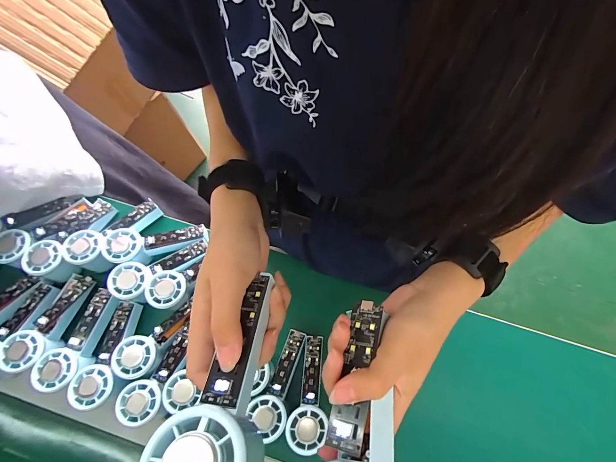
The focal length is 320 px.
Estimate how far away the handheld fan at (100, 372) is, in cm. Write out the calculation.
Opposite edges: (142, 305), (77, 409)
Real size ≈ 18.4 cm
Size in pixels = √((142 − 77)² + (409 − 305)²) = 123 px
Distance = focal length × real size / size in pixels = 320 × 18.4 / 123 = 47.9 cm
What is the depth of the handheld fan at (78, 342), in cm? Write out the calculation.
Opposite edges: (116, 299), (38, 391)
Real size ≈ 18.3 cm
Size in pixels = √((116 − 38)² + (391 − 299)²) = 121 px
Distance = focal length × real size / size in pixels = 320 × 18.3 / 121 = 48.4 cm
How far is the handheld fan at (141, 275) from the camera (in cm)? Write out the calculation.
Opposite edges: (106, 285), (205, 253)
Real size ≈ 17.0 cm
Size in pixels = √((205 − 106)² + (285 − 253)²) = 104 px
Distance = focal length × real size / size in pixels = 320 × 17.0 / 104 = 52.3 cm
